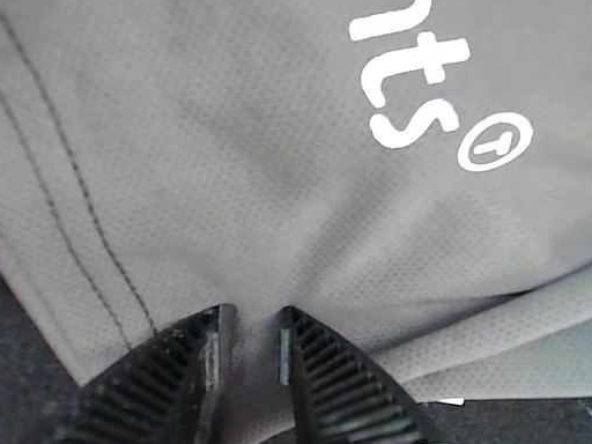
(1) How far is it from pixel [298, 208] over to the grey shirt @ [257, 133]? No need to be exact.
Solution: 1 in
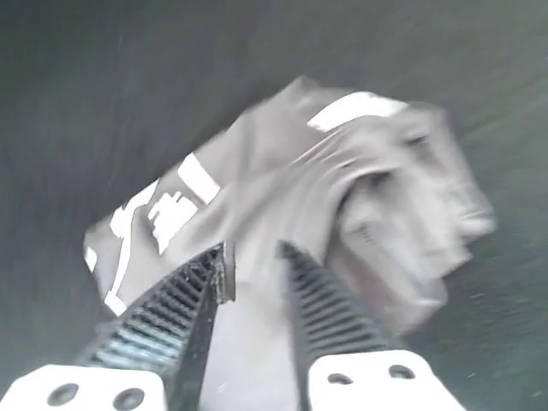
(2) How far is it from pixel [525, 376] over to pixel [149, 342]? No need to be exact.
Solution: 9 in
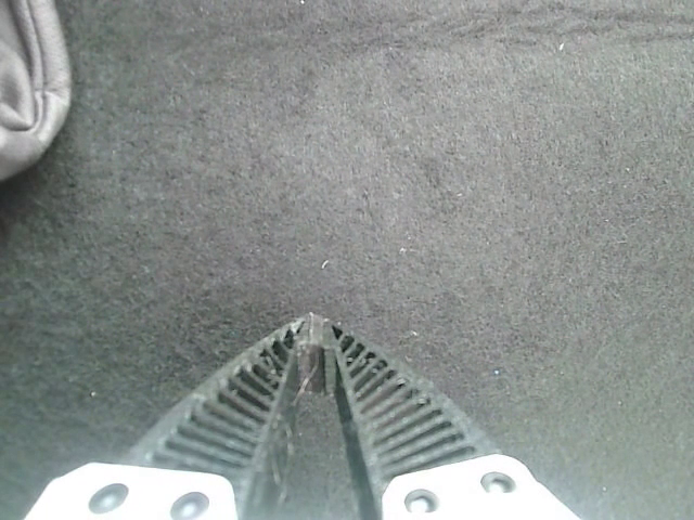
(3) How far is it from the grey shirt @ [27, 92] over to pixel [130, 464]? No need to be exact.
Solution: 5 in
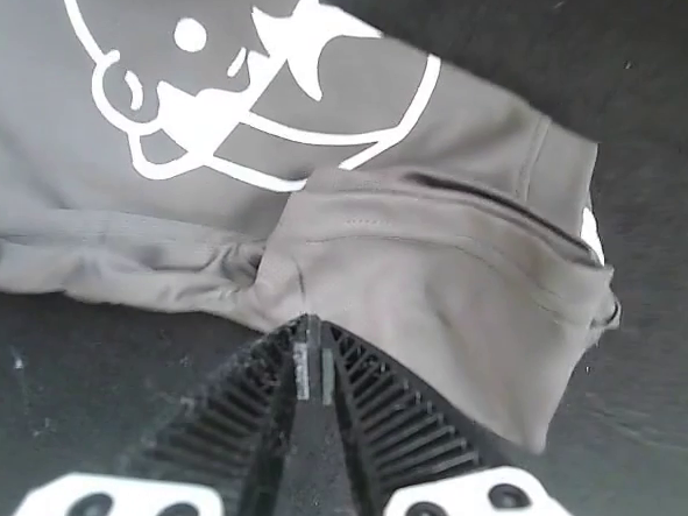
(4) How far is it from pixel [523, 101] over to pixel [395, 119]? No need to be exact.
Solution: 2 in
